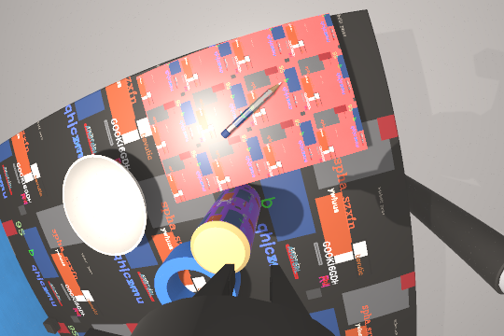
Ignoring sideways offset, the bowl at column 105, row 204 is ahead of the fingertips along the gripper's pointing direction by 9.0 in.
The lateral and vertical move bringing the gripper in line with the pencil is 0.7 in left and 3.2 in up.
Relative to the gripper, the spot at column 300, row 141 is on the right.
Lining up the fingers on the book means moving them 0.4 in right and 2.3 in up.
To be in line with the can, the fingertips should slide 1.1 in left.
